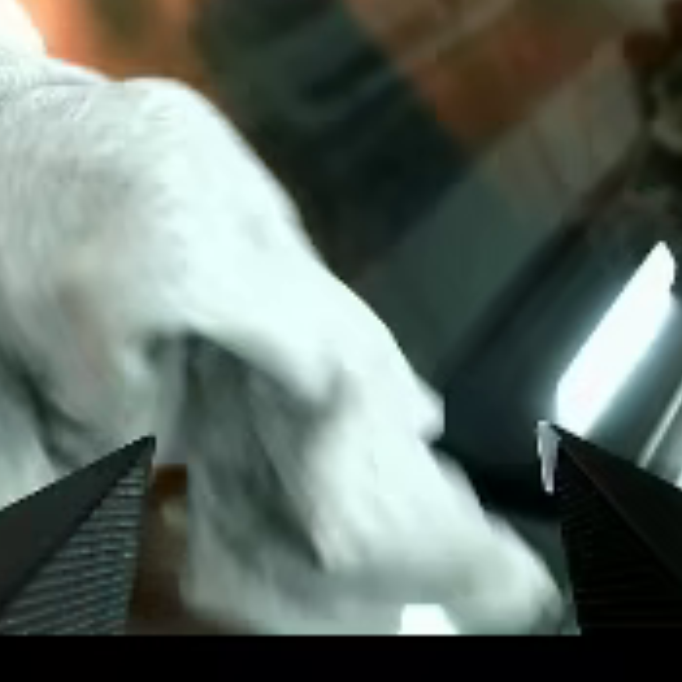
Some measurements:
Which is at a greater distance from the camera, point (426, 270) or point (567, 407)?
Point (567, 407)
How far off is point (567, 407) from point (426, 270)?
141 mm
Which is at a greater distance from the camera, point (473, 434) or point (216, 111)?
Point (473, 434)
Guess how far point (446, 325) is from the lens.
501 mm
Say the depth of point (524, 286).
548 mm
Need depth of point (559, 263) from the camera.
573 mm
